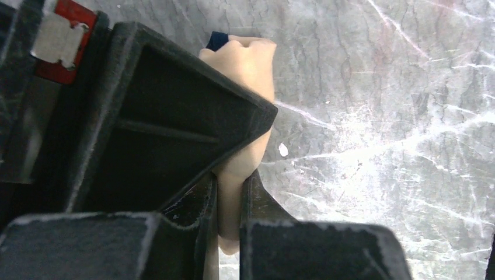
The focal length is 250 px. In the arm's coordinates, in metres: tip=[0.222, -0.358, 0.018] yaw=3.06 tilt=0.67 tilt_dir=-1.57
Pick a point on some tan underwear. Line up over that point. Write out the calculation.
Tan underwear: pixel (248, 64)
Spot straight below the gripper: (238, 165)
Offset right in the image ≈ 0.008 m
Offset up in the image ≈ 0.059 m
Image right, in the arm's axes = (cos(yaw), sin(yaw)) = (cos(3.06), sin(3.06)) = (-0.997, 0.082)
Image up, in the arm's axes = (-sin(yaw), cos(yaw)) = (-0.082, -0.997)
Move = offset right × image right + offset up × image up = 0.008 × (-0.997, 0.082) + 0.059 × (-0.082, -0.997) = (-0.013, -0.058) m
Goal = tip + move = (0.222, -0.358) + (-0.013, -0.058) = (0.209, -0.416) m
Distance to move = √((-0.013)² + (-0.058)²) = 0.059 m
Lined up to begin with (within 0.02 m)? 0.059 ≥ 0.02, so no
